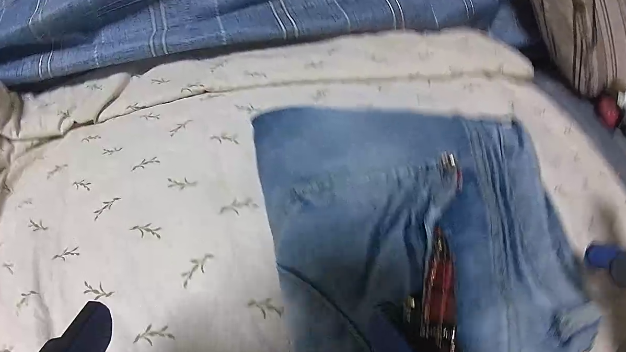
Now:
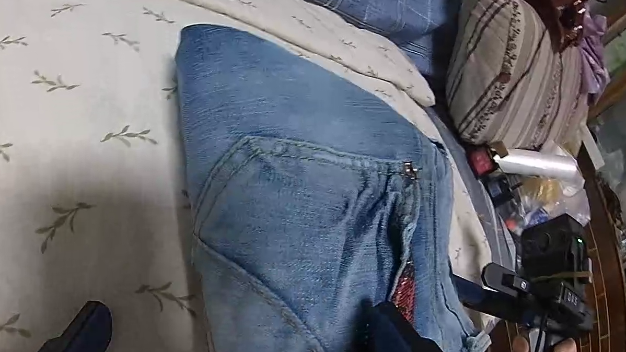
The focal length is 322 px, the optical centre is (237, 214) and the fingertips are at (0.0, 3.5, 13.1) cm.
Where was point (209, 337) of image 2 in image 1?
[288, 332]
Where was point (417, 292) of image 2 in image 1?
[460, 275]
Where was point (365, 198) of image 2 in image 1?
[400, 201]
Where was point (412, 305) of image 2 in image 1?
[449, 288]
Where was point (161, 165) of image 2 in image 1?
[262, 219]
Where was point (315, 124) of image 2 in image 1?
[350, 156]
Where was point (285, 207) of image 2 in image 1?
[323, 228]
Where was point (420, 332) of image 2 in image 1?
[465, 318]
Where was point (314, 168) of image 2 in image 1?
[346, 191]
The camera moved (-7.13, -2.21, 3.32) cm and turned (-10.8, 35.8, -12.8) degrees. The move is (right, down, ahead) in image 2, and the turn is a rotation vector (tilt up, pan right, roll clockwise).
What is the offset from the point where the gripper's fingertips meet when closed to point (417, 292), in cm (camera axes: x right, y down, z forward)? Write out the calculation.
Match in image 1: (460, 275)
Lens distortion: noticeable, but triangulation still works here
Without the rotation = (460, 275) rotated by (10.8, -35.8, 12.8) degrees = (221, 226)
Disparity in x = 221 - 417 = -196 px
Pixels from centre = 221 - 237 = -16 px
Depth = (focal length × move right - pixels from centre × move ahead) / disparity = (322 × (-7.13) - (-16) × 3.32) / (-196) = (-2295.86 - (-53.12)) / (-196) = -2242.74 / (-196) = 11.4 cm
Right of the camera ≈ 7.3 cm
Down from the camera ≈ 3.2 cm
From the fingertips = (right, down, depth) - fingertips = (7.3, 3.2, 11.4) - (0.0, 3.5, 13.1) = (7.3, -0.3, -1.7) cm
If I closed now, would that point be between the fingertips? no
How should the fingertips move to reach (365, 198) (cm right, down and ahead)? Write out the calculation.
Match in image 1: (400, 201)
Lens distortion: noticeable, but triangulation still works here
Without the rotation = (400, 201) rotated by (10.8, -35.8, 12.8) degrees = (194, 154)
Disparity in x = 194 - 365 = -171 px
Pixels from centre = 194 - 237 = -43 px
Depth = (focal length × move right - pixels from centre × move ahead) / disparity = (322 × (-7.13) - (-43) × 3.32) / (-171) = (-2295.86 - (-142.76)) / (-171) = -2153.1 / (-171) = 12.6 cm
Right of the camera ≈ 5.3 cm
Down from the camera ≈ -0.7 cm
From the fingertips = (right, down, depth) - fingertips = (5.3, -0.7, 12.6) - (0.0, 3.5, 13.1) = (5.3, -4.2, -0.5) cm
If I closed now, would that point be between the fingertips? no
